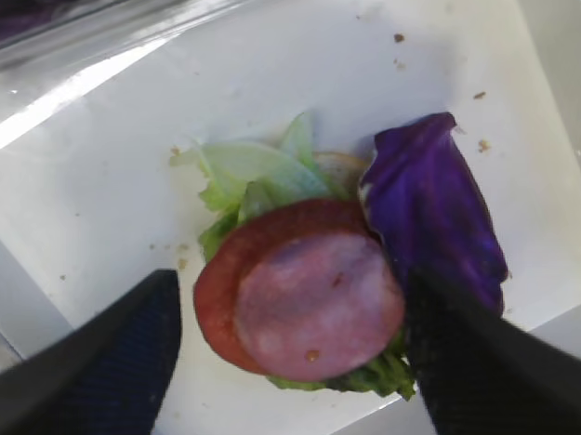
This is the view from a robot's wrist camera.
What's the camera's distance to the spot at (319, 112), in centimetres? Approximately 18 centimetres
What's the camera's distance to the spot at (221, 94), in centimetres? Approximately 18 centimetres
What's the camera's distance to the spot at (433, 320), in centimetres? Approximately 10 centimetres
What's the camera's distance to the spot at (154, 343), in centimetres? Approximately 10 centimetres
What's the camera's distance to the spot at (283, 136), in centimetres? Approximately 18 centimetres
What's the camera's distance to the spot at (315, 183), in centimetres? Approximately 17 centimetres
